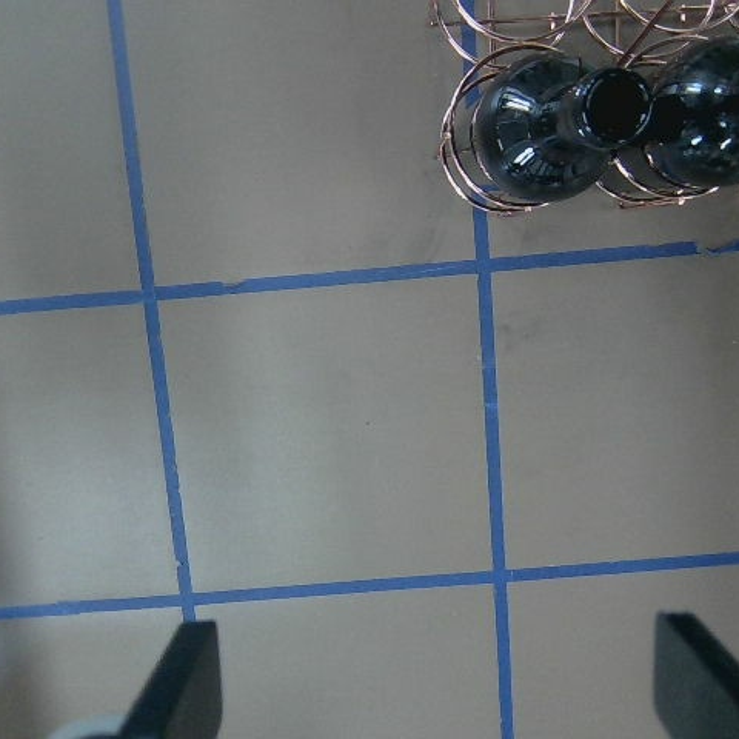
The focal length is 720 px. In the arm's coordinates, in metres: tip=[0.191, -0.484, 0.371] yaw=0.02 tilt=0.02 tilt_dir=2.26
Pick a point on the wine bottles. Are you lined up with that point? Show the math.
Wine bottles: at (547, 130)
Where the gripper would land: (402, 398)
Error right in the picture ~ 0.063 m
Error up in the picture ~ 0.148 m
Picture right, in the arm's axes = (cos(yaw), sin(yaw)) = (cos(0.02), sin(0.02)) = (1.000, 0.020)
Picture up, in the arm's axes = (-sin(yaw), cos(yaw)) = (-0.020, 1.000)
Move = error right * picture right + error up * picture up = 0.063 * (1.000, 0.020) + 0.148 * (-0.020, 1.000) = (0.060, 0.149) m
New position = tip + move = (0.191, -0.484) + (0.060, 0.149) = (0.251, -0.335) m
Distance to move = sqrt(0.060**2 + 0.149**2) = 0.161 m
Lined up (within 0.02 m)? 0.161 >= 0.02, so no
